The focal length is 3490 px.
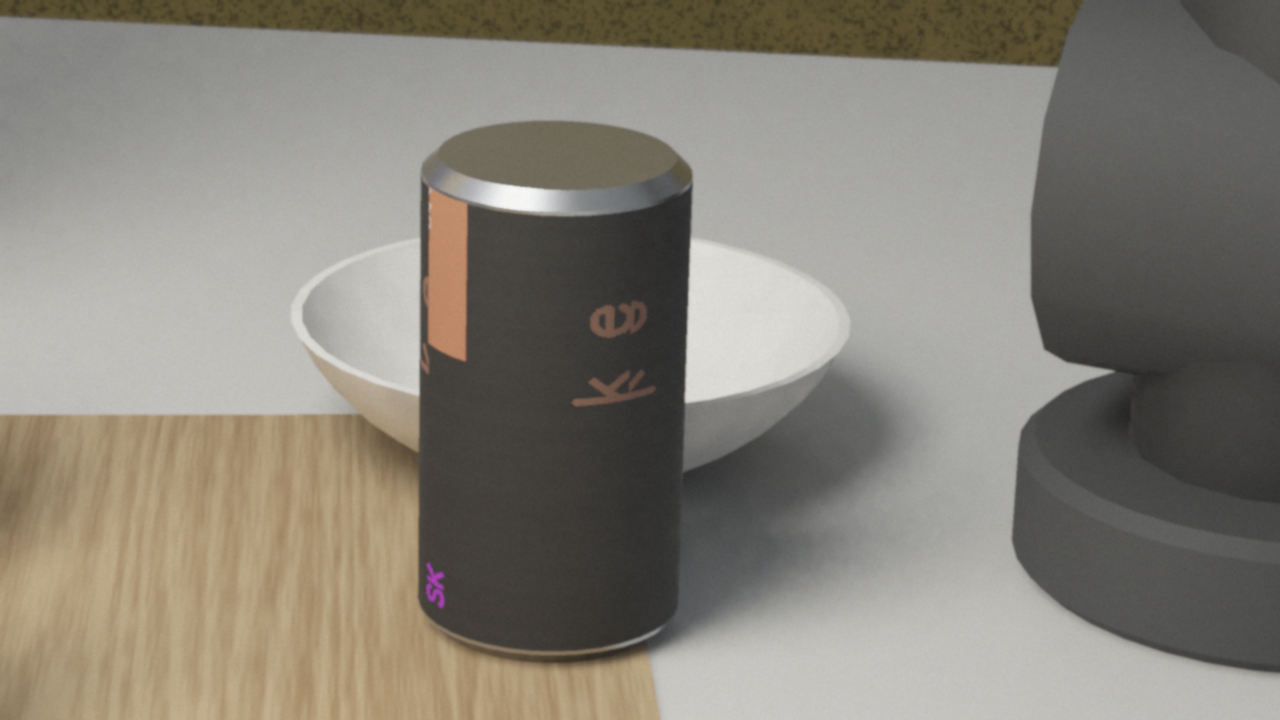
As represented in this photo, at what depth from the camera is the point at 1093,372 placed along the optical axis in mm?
1066

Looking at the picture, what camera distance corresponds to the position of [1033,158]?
1277 millimetres

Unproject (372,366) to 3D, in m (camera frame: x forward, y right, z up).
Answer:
(1.006, -0.077, -0.002)

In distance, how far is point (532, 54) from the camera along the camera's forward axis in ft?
4.570

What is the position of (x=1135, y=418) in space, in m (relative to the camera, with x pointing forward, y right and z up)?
(0.914, 0.130, -0.015)

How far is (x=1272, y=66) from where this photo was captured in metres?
0.849

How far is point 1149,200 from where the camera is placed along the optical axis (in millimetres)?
856

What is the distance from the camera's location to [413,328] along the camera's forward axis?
1029 mm

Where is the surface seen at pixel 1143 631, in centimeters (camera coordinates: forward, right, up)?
(87.4, 12.6, -6.8)

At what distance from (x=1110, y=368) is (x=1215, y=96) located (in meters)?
0.091

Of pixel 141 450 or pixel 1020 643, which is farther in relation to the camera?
pixel 141 450

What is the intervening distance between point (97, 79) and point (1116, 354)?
22.44 inches

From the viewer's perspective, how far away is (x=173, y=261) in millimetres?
1141

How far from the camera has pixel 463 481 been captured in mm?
846

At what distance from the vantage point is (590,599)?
85.1 cm

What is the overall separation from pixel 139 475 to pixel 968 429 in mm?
241

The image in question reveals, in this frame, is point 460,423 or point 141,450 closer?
point 460,423

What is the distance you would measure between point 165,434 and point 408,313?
84mm

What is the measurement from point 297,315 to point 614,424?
16.8cm

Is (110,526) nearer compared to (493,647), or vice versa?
(493,647)

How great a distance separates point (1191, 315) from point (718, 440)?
142mm
